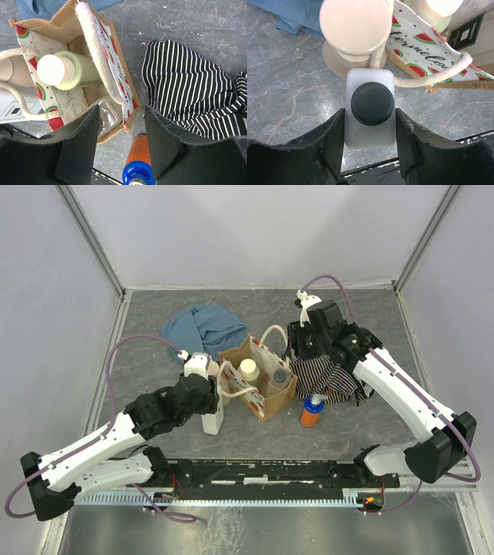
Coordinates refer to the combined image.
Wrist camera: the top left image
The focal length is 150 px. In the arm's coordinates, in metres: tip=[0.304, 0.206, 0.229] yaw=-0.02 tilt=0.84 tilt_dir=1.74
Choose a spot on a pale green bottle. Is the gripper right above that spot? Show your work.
Pale green bottle: at (73, 69)
Spot straight below the gripper: (140, 94)
Error right in the image ≈ -0.098 m
Error up in the image ≈ 0.048 m
Image right, in the arm's axes = (cos(yaw), sin(yaw)) = (cos(-0.02), sin(-0.02)) = (1.000, -0.020)
Image up, in the arm's axes = (-sin(yaw), cos(yaw)) = (0.020, 1.000)
Move = error right × image right + error up × image up = -0.098 × (1.000, -0.020) + 0.048 × (0.020, 1.000) = (-0.097, 0.050) m
New position = tip + move = (0.304, 0.206) + (-0.097, 0.050) = (0.207, 0.256) m
Length of the move = √((-0.097)² + 0.050²) = 0.109 m
Lined up (within 0.02 m)? 0.109 ≥ 0.02, so no
